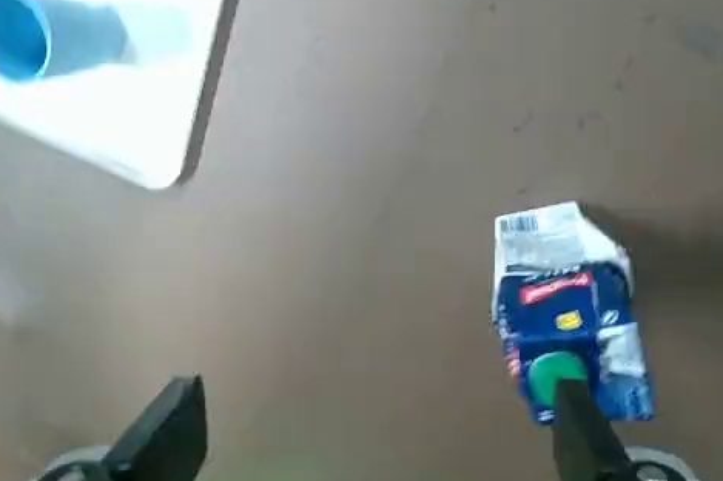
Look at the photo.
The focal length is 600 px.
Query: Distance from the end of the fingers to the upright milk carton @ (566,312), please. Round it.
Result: 23 cm.
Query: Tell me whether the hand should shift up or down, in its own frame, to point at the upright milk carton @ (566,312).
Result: Down.
